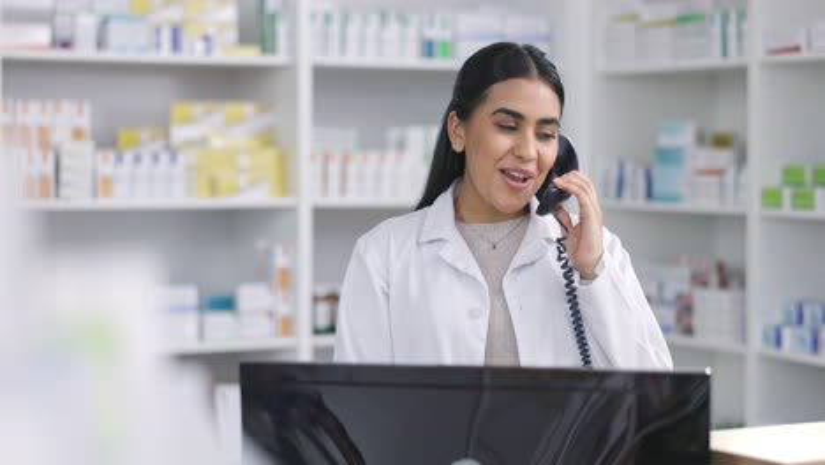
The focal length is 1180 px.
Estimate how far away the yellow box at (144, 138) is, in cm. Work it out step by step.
Opposite edges: (116, 139), (166, 137)
Real size ≈ 17.4 cm
Size in pixels = √((166 − 116)² + (139 − 137)²) = 50 px
Distance from the camera = focal length × real size ÷ size in pixels = 1180 × 17.4 ÷ 50 = 410.6 cm
